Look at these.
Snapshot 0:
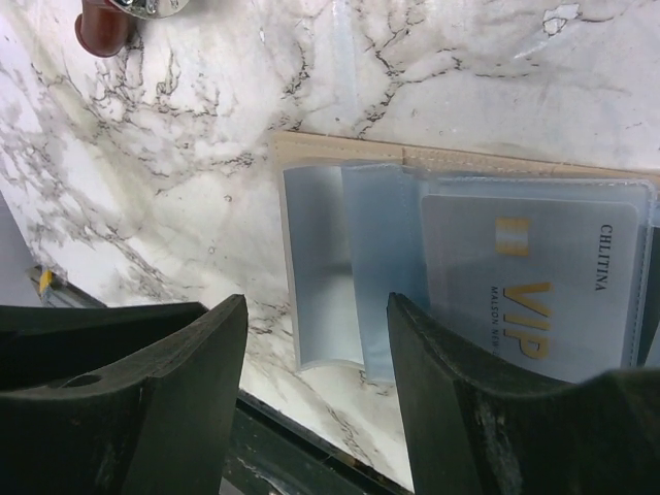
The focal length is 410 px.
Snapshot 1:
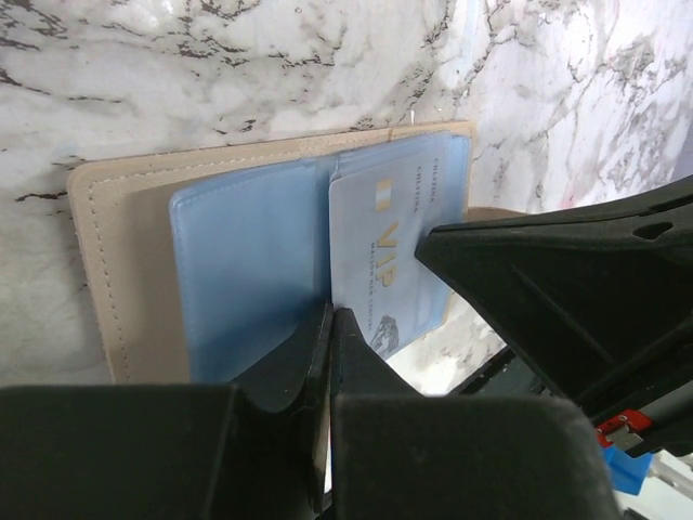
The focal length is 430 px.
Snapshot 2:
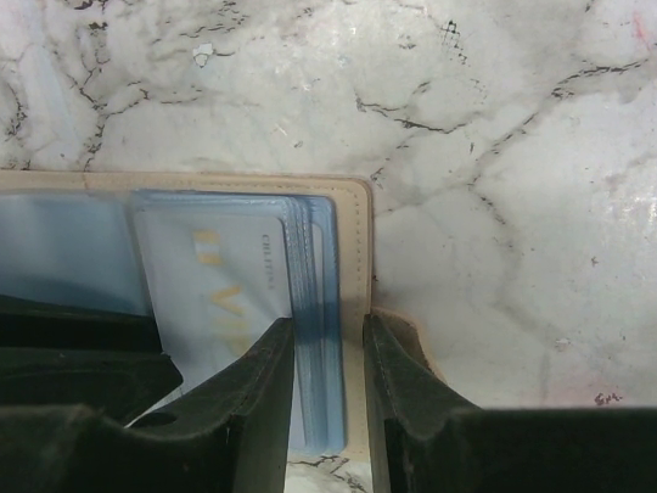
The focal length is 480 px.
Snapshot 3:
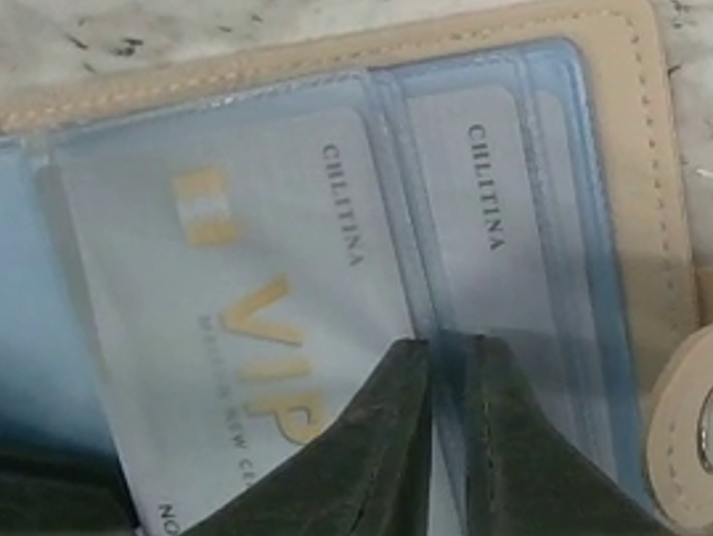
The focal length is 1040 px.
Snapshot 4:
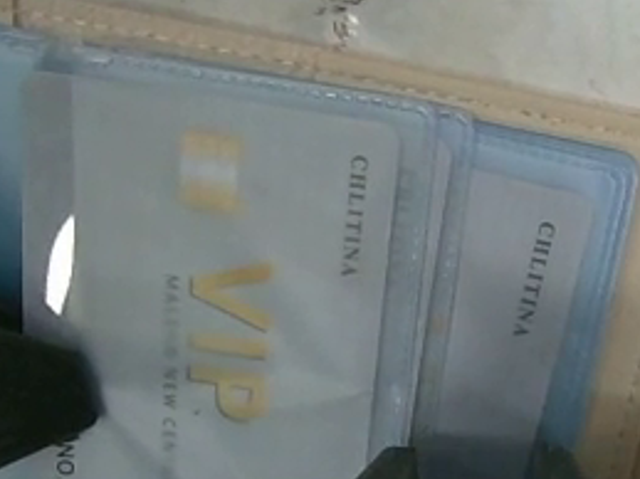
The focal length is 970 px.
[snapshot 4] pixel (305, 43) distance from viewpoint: 5.7 inches
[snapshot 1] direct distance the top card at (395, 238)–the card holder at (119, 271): 3.8 inches
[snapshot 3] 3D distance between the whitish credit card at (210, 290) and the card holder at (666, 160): 2.7 inches
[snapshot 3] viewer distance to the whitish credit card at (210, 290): 6.3 inches
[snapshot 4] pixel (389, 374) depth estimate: 5.8 inches
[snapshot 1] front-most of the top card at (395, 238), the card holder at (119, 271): The card holder
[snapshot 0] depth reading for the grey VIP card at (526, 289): 4.4 inches
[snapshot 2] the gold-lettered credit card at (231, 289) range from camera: 6.1 inches
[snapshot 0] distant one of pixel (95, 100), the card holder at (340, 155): Pixel (95, 100)
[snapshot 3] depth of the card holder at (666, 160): 5.6 inches
